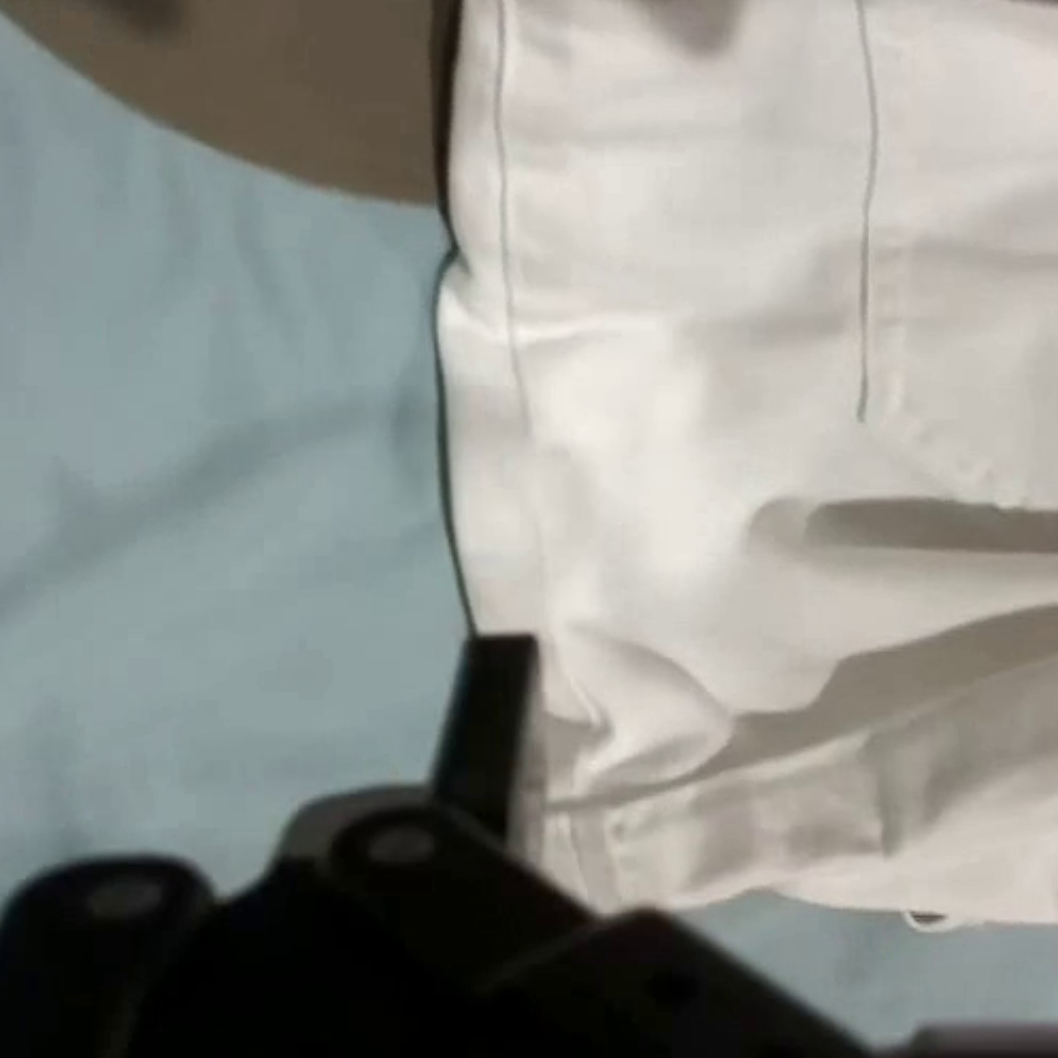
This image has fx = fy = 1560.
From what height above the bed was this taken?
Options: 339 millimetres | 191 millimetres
339 millimetres
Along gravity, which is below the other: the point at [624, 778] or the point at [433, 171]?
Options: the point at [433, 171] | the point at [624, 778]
the point at [433, 171]
